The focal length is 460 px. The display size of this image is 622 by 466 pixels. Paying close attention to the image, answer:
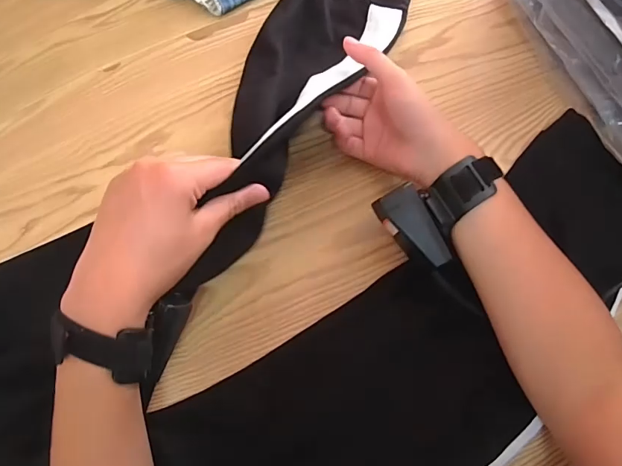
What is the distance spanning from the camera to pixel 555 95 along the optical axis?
42.3 cm

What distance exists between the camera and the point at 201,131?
1.450 ft

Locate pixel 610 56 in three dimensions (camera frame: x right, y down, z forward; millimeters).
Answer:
(282, -159, 340)

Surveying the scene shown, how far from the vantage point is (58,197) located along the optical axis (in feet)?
1.399

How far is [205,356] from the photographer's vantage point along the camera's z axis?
1.209 feet

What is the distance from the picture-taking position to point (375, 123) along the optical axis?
1.331ft

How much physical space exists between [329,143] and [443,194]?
13.8 cm

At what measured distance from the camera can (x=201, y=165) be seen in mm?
275

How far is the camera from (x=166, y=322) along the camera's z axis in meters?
0.304

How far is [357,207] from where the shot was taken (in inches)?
15.91

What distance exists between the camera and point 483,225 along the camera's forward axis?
0.327 metres

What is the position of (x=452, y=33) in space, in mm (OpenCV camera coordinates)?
(160, -222, 463)

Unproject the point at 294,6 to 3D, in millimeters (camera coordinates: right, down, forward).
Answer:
(-20, -256, 476)

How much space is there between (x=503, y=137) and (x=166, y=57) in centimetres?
38.1
